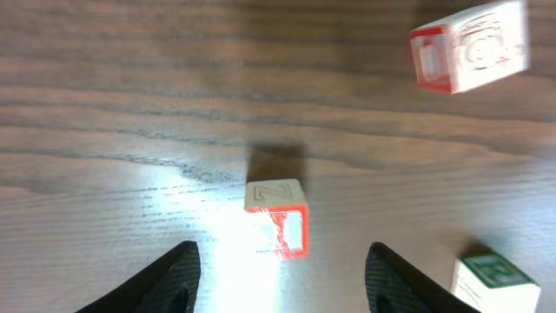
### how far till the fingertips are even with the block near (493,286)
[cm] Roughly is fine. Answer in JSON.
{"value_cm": 4}

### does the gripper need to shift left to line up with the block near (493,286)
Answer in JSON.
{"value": false}

